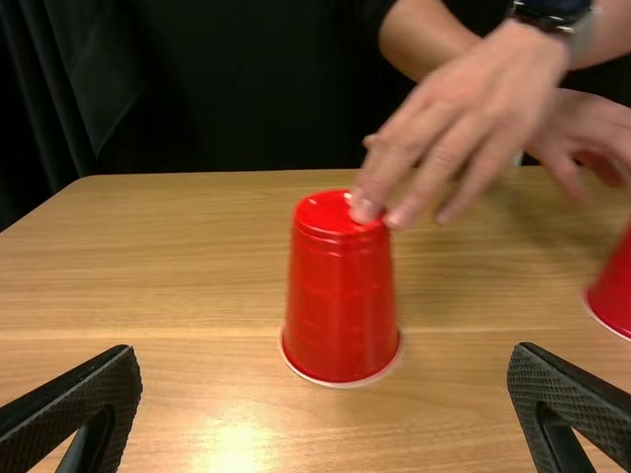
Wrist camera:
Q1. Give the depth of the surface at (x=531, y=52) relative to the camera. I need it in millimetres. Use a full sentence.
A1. The surface at (x=531, y=52) sits 251 mm from the camera.

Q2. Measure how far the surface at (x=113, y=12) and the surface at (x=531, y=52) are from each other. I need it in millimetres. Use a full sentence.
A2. Measured point to point, the surface at (x=113, y=12) and the surface at (x=531, y=52) are 571 mm apart.

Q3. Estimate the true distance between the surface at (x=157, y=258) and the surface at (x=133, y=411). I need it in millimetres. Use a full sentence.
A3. The vector from the surface at (x=157, y=258) to the surface at (x=133, y=411) has a length of 361 mm.

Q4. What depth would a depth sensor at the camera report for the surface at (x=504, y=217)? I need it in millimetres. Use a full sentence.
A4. Looking through the camera, the surface at (x=504, y=217) is about 468 mm away.

